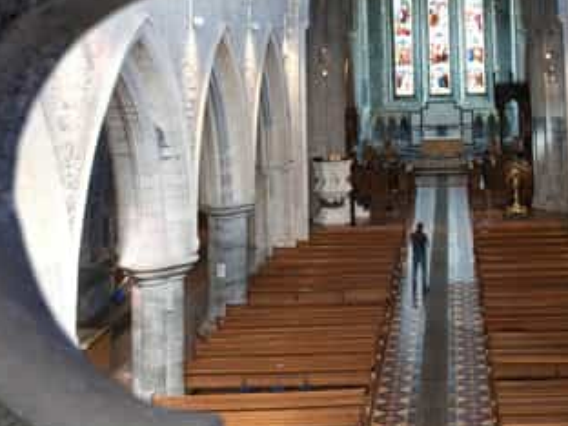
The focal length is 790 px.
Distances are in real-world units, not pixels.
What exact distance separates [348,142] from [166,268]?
14.4 metres

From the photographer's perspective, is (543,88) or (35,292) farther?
(543,88)

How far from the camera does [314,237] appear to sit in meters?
16.0

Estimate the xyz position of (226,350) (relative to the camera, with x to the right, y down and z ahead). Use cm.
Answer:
(-64, 162, 961)

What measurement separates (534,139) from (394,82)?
29.4 feet

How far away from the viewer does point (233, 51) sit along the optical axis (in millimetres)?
11675

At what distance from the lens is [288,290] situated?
42.1 ft

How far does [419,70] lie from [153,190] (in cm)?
2147

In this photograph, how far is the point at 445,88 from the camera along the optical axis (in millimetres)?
28529

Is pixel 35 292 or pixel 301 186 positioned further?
pixel 301 186

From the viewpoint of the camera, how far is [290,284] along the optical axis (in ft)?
42.8

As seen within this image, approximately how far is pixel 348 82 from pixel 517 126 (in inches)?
241

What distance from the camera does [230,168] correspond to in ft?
39.8

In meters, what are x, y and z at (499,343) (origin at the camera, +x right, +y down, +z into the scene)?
(2.51, 1.51, 8.96)

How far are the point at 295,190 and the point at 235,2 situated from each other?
5.10 m

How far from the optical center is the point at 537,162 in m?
20.0

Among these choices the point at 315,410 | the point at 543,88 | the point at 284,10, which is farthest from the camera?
the point at 543,88

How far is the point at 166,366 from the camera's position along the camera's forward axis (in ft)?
29.8

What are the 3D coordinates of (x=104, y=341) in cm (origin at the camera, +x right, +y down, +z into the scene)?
(-240, 174, 1139)

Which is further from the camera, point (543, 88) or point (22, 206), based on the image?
point (543, 88)

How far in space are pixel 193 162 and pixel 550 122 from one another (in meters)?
12.5

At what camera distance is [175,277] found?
903 centimetres

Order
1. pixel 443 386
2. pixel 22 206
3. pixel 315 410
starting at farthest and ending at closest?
pixel 443 386, pixel 315 410, pixel 22 206
